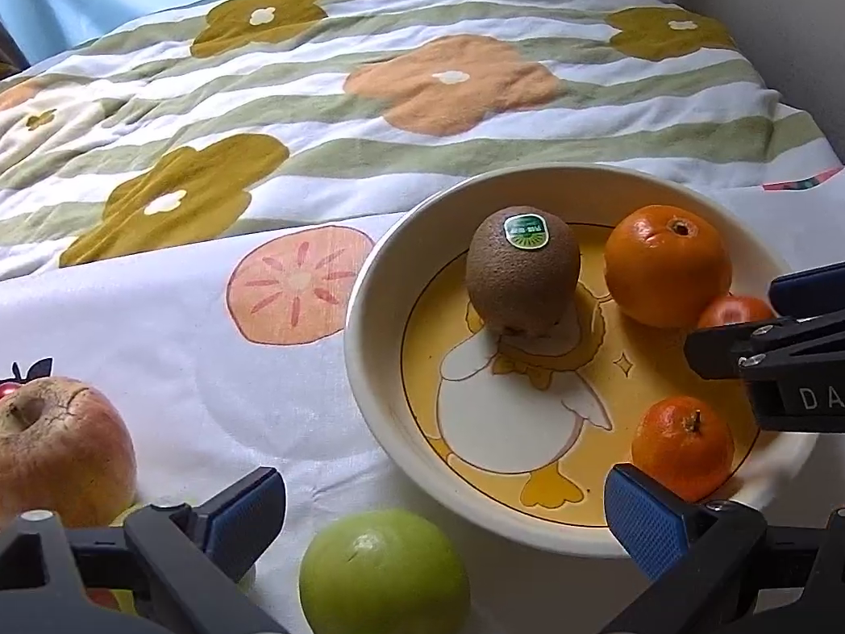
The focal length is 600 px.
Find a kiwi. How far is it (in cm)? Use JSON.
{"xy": [519, 287], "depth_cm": 23.9}
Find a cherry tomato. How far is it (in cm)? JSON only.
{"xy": [747, 306], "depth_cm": 21.7}
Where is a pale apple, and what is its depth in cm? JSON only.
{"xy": [53, 444], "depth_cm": 17.8}
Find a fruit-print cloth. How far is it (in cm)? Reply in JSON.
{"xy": [219, 385], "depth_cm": 26.0}
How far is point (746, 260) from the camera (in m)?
0.256
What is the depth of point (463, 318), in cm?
26.9
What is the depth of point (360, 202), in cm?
60.4
